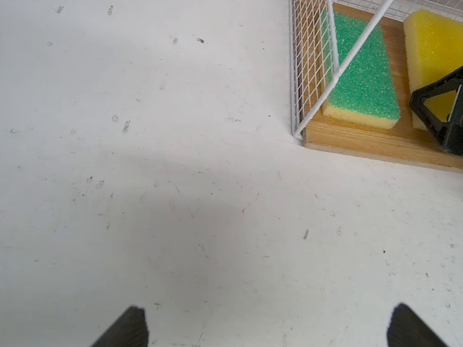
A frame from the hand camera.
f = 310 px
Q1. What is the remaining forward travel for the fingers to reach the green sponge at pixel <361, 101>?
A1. 0.197 m.

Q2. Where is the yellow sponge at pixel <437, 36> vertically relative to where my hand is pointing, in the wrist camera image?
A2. 0.036 m up.

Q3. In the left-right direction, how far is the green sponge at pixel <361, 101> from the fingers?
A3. 0.087 m right.

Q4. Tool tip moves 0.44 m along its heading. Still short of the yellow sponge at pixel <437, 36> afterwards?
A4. No.

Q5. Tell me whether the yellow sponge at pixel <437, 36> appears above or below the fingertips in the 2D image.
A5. Above.

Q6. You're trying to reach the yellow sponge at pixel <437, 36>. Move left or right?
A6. Right.

